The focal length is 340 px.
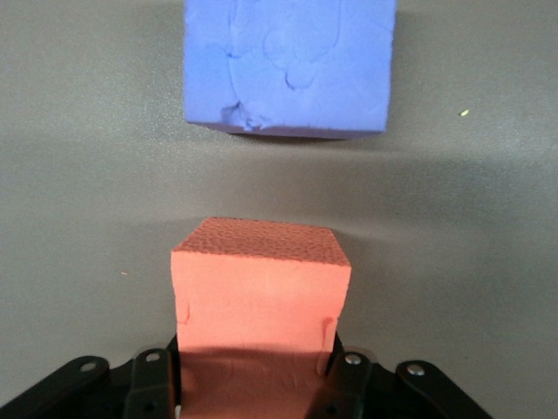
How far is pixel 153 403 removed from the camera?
0.087 metres

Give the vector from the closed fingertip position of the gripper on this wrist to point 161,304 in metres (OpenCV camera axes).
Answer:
(-0.054, -0.014, 0.016)

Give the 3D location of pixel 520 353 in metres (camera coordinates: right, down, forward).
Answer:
(0.125, 0.073, 0.175)

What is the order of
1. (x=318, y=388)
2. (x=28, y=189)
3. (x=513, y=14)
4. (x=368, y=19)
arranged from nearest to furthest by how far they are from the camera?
(x=368, y=19) → (x=318, y=388) → (x=513, y=14) → (x=28, y=189)

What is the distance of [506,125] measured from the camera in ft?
0.508

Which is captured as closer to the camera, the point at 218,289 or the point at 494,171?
the point at 218,289

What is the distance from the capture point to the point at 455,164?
15.9 centimetres

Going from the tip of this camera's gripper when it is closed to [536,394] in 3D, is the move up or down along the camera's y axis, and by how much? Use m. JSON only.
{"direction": "down", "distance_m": 0.034}

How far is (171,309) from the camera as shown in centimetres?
18.0

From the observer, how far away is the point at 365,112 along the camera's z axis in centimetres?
10.1

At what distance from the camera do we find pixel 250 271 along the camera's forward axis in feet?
0.367

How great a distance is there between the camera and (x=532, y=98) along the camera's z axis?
0.500 feet

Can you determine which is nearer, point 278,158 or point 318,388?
point 318,388

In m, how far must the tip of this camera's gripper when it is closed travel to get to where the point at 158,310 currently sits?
0.059

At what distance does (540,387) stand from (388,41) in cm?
19.5

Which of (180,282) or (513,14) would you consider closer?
(180,282)

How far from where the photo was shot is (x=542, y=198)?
0.160 meters

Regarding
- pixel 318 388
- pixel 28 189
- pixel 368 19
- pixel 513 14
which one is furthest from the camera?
pixel 28 189

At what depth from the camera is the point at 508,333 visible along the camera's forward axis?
0.174 m

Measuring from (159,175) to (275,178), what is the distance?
58 mm

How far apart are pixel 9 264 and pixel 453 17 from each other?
25.1cm

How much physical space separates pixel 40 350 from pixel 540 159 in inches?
10.99

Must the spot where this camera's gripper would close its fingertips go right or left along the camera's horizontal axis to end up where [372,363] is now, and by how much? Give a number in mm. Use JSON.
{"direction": "right", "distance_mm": 43}

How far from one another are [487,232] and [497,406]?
9.8 centimetres

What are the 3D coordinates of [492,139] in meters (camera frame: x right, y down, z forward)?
(0.098, -0.035, 0.156)

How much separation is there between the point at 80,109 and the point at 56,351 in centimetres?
13.4

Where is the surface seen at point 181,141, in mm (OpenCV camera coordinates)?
(-48, -35, 163)
